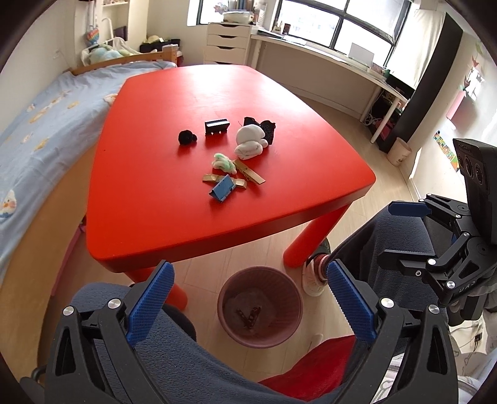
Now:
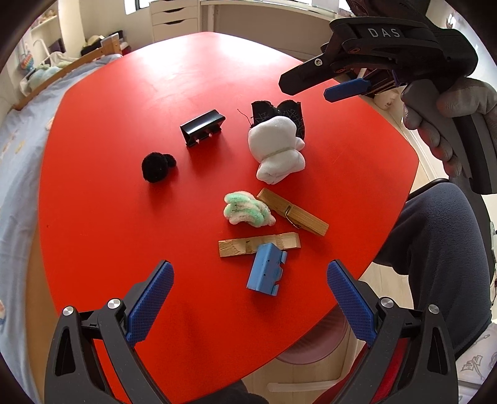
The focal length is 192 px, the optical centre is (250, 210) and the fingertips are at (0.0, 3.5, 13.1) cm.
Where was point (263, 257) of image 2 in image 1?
[222, 180]
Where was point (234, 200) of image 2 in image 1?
[218, 156]
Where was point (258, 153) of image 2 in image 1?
[238, 141]
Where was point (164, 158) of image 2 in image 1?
[191, 134]
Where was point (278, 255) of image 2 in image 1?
[230, 184]
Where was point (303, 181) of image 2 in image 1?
[262, 161]
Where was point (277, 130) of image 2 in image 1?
[249, 130]
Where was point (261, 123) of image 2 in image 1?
[243, 126]
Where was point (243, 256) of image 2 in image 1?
[213, 183]
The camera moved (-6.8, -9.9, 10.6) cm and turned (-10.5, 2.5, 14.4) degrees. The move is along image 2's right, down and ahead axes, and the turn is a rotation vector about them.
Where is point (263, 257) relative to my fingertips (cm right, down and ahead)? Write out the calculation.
Same point in image 1: (222, 180)
Lens distortion: small
Corrected for the turn = (222, 180) rotated by (10.5, -2.5, -14.4) degrees = (201, 152)
Disparity in y = 152 - 257 = -105 px
Pixels from centre = 152 - 210 = -58 px
Depth = (focal length * move down - pixels from centre * move ahead) / disparity = (192 * (-9.9) - (-58) * 10.6) / (-105) = (-1900.8 - (-614.8)) / (-105) = -1286 / (-105) = 12.2 cm
Right of the camera = (x - centre x) * depth / focal length = (263 - 250) * 12.2 / 192 = 0.8 cm
Down from the camera = (y - centre y) * depth / focal length = (257 - 210) * 12.2 / 192 = 3.0 cm
From the fingertips = (right, down, depth) - fingertips = (0.8, 3.0, 12.2) - (0.0, 3.5, 13.1) = (0.8, -0.5, -0.9) cm
If I closed now, would that point be between the fingertips? yes
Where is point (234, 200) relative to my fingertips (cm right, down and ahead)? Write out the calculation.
Same point in image 1: (218, 156)
Lens distortion: small
Corrected for the turn = (218, 156) rotated by (10.5, -2.5, -14.4) degrees = (189, 127)
Disparity in y = 127 - 200 = -73 px
Pixels from centre = 127 - 210 = -83 px
Depth = (focal length * move down - pixels from centre * move ahead) / disparity = (192 * (-9.9) - (-83) * 10.6) / (-73) = (-1900.8 - (-879.8)) / (-73) = -1021 / (-73) = 14.0 cm
Right of the camera = (x - centre x) * depth / focal length = (234 - 250) * 14.0 / 192 = -1.2 cm
Down from the camera = (y - centre y) * depth / focal length = (200 - 210) * 14.0 / 192 = -0.7 cm
From the fingertips = (right, down, depth) - fingertips = (-1.2, -0.7, 14.0) - (0.0, 3.5, 13.1) = (-1.2, -4.2, 0.9) cm
If I closed now, would that point be between the fingertips? no
